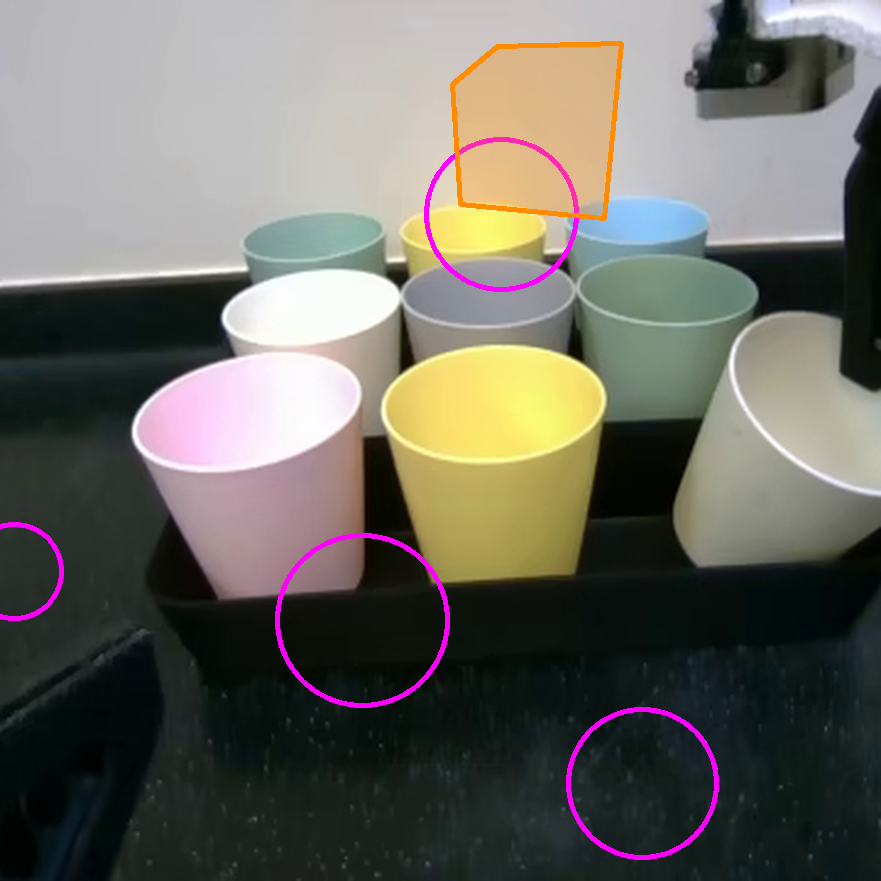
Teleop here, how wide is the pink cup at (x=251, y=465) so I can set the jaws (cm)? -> around 6.7 centimetres
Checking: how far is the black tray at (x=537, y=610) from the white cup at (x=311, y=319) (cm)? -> around 17.5 centimetres
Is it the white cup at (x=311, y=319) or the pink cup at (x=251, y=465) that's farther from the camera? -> the white cup
